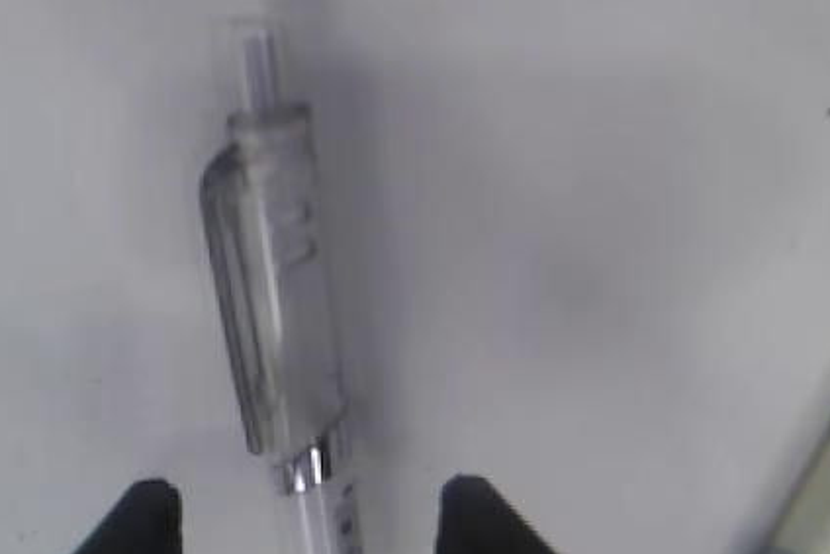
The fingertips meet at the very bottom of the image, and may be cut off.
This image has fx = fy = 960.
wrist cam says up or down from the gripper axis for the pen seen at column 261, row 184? up
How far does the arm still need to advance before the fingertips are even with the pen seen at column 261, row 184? 1.6 cm
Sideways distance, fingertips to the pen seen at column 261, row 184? 0.6 cm to the left
